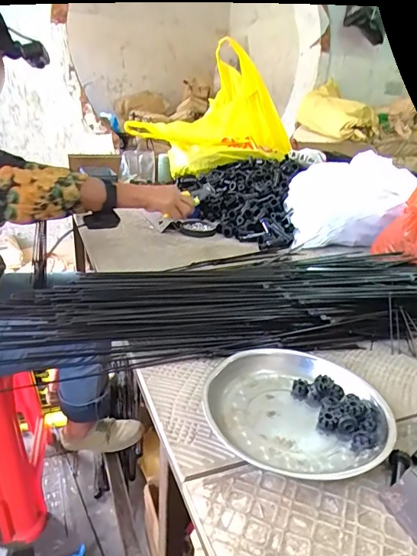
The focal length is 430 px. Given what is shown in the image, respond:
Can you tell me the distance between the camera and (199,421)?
0.437 m

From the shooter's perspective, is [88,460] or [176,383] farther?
[88,460]

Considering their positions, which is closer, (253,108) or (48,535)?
(48,535)

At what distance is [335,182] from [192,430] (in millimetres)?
858

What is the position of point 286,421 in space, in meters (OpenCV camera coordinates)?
(0.081, 0.150, 0.445)

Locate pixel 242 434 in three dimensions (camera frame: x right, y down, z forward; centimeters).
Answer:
(3.4, 15.4, 42.0)

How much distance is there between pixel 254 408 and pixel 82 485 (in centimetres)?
106.6

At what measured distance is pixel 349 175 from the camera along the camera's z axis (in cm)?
110.9

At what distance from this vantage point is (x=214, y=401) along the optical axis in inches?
17.61

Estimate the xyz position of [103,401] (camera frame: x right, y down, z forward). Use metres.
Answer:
(-0.273, 0.321, 1.108)

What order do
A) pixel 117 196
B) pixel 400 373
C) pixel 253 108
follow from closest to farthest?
pixel 400 373 → pixel 117 196 → pixel 253 108

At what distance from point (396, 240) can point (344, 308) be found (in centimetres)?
34.6

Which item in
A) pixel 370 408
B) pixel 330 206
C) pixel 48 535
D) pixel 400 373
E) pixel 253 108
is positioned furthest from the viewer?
pixel 253 108

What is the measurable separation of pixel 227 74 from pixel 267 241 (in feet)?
2.063

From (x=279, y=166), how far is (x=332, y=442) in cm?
98.7

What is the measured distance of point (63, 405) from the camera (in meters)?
1.115

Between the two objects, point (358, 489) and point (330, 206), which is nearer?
point (358, 489)

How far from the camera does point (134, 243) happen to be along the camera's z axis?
39.60 inches

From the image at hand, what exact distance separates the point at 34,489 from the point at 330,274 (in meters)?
1.023

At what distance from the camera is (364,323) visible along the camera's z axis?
23.80 inches

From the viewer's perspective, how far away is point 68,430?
1219 millimetres

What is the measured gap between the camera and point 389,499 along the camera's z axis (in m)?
0.360

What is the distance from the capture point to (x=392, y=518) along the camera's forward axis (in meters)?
0.350
